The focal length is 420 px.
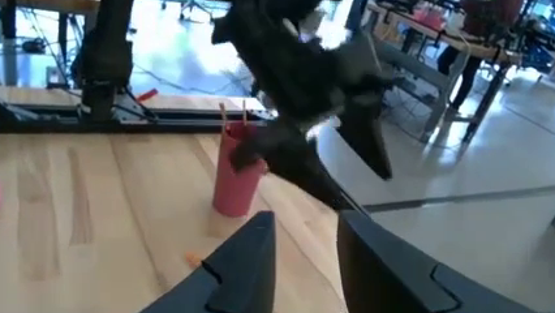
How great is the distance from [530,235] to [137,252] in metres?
2.770

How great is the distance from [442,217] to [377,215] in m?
0.470

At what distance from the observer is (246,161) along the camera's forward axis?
0.338 metres

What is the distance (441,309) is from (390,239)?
0.027 m

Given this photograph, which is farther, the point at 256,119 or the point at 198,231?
the point at 256,119

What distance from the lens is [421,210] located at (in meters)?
2.582

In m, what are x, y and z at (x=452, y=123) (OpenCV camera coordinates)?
(1.592, -0.302, 3.854)

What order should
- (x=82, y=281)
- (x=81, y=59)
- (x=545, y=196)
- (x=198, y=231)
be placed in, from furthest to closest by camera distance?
(x=545, y=196) > (x=81, y=59) > (x=198, y=231) > (x=82, y=281)

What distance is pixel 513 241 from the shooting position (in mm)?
2511

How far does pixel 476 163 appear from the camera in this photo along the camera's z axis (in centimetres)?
347.8

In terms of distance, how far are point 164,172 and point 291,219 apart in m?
0.224

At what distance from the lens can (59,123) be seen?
714 mm

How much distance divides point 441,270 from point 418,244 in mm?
2344

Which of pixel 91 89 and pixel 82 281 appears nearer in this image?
pixel 82 281

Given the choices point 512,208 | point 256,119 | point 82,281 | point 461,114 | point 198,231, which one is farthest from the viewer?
point 461,114

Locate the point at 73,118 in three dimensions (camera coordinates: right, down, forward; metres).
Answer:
(-0.360, -0.068, 0.746)

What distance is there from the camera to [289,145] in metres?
0.336

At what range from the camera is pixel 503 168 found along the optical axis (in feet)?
11.482

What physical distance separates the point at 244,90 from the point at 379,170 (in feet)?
10.430

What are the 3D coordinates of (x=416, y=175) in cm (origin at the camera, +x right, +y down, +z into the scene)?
(98.7, 13.4, 301.9)

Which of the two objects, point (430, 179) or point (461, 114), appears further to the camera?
point (461, 114)

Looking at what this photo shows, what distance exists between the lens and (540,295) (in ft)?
6.914

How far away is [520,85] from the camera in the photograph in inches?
218.39
